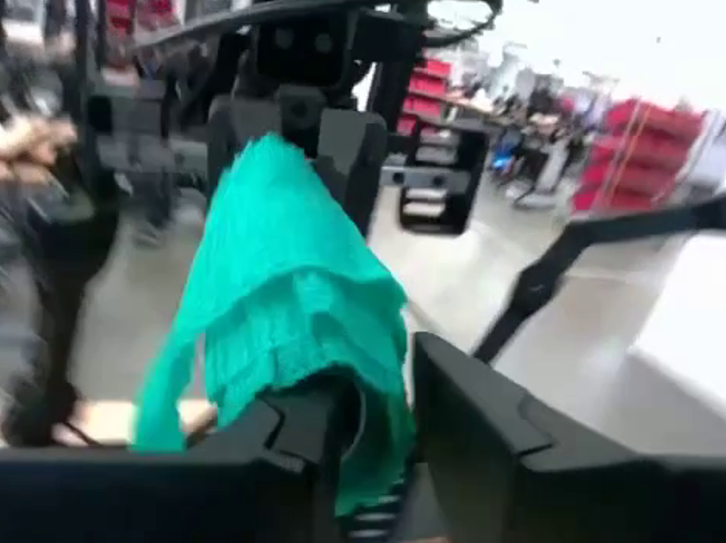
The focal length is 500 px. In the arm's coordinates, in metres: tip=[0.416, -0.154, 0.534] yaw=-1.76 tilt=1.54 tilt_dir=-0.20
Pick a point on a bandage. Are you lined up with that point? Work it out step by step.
Bandage: pixel (292, 283)
Spot straight below the gripper: (378, 356)
Error right in the picture: about -0.021 m
Error up in the picture: about -0.003 m
Picture right, in the arm's axes = (cos(yaw), sin(yaw)) = (cos(-1.76), sin(-1.76)) = (-0.188, -0.982)
Picture up, in the arm's axes = (-sin(yaw), cos(yaw)) = (0.982, -0.188)
Move = error right * picture right + error up * picture up = -0.021 * (-0.188, -0.982) + (-0.003) * (0.982, -0.188) = (0.001, 0.021) m
Goal = tip + move = (0.416, -0.154) + (0.001, 0.021) = (0.417, -0.133) m
Length of the move = sqrt(0.001^2 + 0.021^2) = 0.021 m
Lined up (within 0.02 m)? 0.021 >= 0.02, so no
